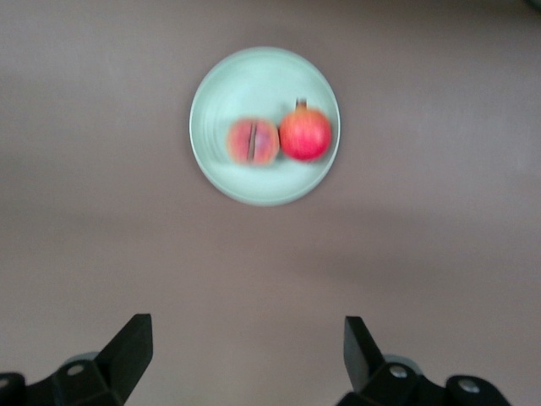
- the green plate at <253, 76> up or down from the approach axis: Up.
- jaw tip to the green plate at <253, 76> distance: 16.4 in.
